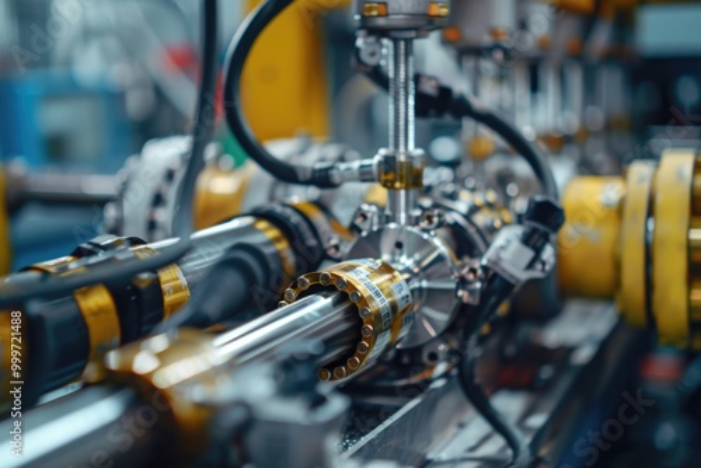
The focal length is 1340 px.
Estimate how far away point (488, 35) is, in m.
1.37
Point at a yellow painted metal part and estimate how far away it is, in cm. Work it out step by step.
Position in the image: (672, 247)
Edge pixels: (670, 343), (675, 152)
Apparent span = √((675 - 670)² + (343 - 152)²) = 191 px
Real span ≈ 17.3 cm
Distance = focal length × real span / apparent span = 1340 × 17.3 / 191 = 121.4 cm
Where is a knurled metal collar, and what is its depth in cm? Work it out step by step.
Position in the image: (370, 306)
Edge pixels: (344, 262), (382, 353)
Apparent span = √((382 - 344)² + (353 - 262)²) = 99 px
Real span ≈ 7.1 cm
Distance = focal length × real span / apparent span = 1340 × 7.1 / 99 = 96.1 cm
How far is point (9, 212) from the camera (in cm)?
168.2
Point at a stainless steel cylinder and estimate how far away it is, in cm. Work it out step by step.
Position in the image: (295, 327)
Edge pixels: (215, 346), (358, 317)
Apparent span = √((358 - 215)² + (346 - 317)²) = 146 px
Real span ≈ 9.8 cm
Distance = focal length × real span / apparent span = 1340 × 9.8 / 146 = 89.9 cm
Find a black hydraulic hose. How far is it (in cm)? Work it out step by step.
Position in the image: (477, 112)
Edge pixels: (375, 66), (557, 187)
Apparent span = √((557 - 375)² + (187 - 66)²) = 219 px
Real span ≈ 19.7 cm
Distance = focal length × real span / apparent span = 1340 × 19.7 / 219 = 120.5 cm
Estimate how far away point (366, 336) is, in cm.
95.5
